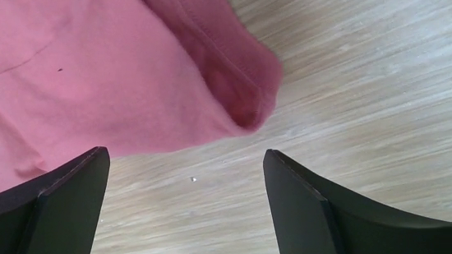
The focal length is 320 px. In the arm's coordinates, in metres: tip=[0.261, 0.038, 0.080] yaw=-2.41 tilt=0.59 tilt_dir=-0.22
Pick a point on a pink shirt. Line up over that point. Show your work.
Pink shirt: at (102, 26)
Spot straight below the gripper: (221, 109)
Offset right in the image ≈ -0.086 m
Offset up in the image ≈ 0.045 m
Image right, in the arm's axes = (cos(yaw), sin(yaw)) = (cos(-2.41), sin(-2.41)) = (-0.744, -0.668)
Image up, in the arm's axes = (-sin(yaw), cos(yaw)) = (0.668, -0.744)
Move = offset right × image right + offset up × image up = -0.086 × (-0.744, -0.668) + 0.045 × (0.668, -0.744) = (0.094, 0.024) m
New position = tip + move = (0.261, 0.038) + (0.094, 0.024) = (0.355, 0.062) m
Length of the move = √(0.094² + 0.024²) = 0.097 m
Already lined up (within 0.02 m)? 0.097 ≥ 0.02, so no
